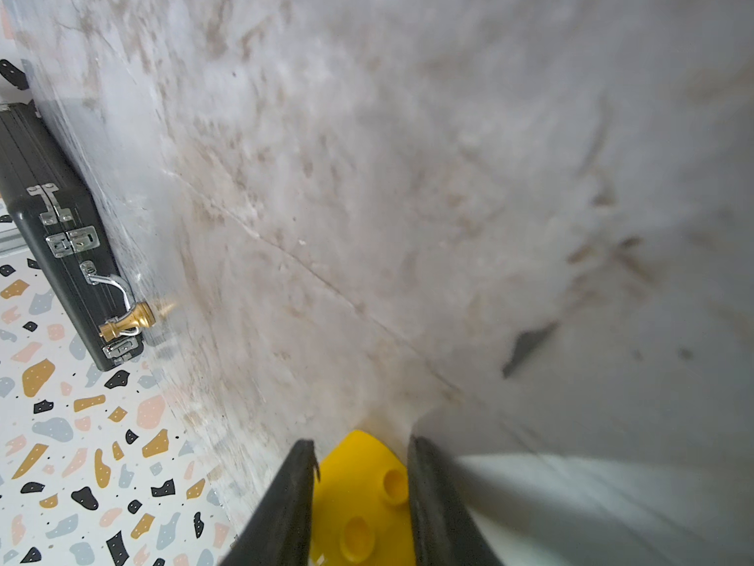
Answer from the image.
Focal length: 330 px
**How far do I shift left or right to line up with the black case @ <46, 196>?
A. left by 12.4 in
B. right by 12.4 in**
A

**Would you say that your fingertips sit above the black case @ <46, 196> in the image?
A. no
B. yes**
A

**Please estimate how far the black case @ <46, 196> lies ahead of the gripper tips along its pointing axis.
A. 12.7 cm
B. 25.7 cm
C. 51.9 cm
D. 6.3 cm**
B

